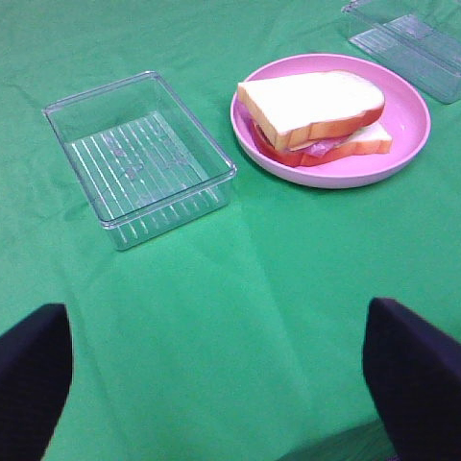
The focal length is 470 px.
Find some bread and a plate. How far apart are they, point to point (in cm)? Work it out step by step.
Bread: pixel (298, 109), depth ≈ 48.0 cm
Plate: pixel (404, 119), depth ≈ 52.6 cm
Offset in the image plane ≈ 12.5 cm
Depth offset = 52.6 - 48.0 = 4.6 cm
Total distance = √(offset in the image plane² + depth offset²) = √(12.5² + 4.6²) = 13.3 cm
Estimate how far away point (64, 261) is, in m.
0.433
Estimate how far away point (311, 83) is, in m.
0.518
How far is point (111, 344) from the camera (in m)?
0.379
